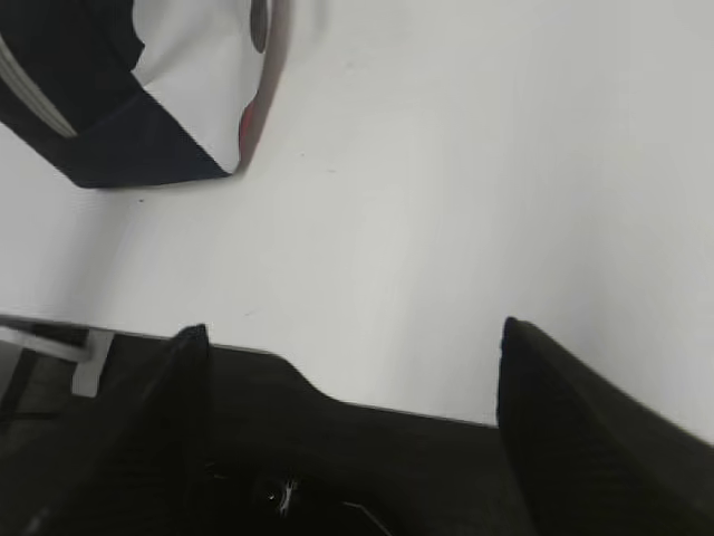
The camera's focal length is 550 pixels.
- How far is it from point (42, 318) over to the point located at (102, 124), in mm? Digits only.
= 160
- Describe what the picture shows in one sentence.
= A dark navy and white fabric item rests at the upper left of a mostly bare white tabletop, with dark gripper fingers at the bottom of the view.
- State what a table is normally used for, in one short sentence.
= A table is normally used for holding things on a flat, raised surface.
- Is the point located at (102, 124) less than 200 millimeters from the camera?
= nope
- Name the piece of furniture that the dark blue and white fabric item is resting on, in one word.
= Table
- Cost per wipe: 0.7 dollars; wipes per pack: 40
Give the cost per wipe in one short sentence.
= The cost per wipe is 0.7 dollars.
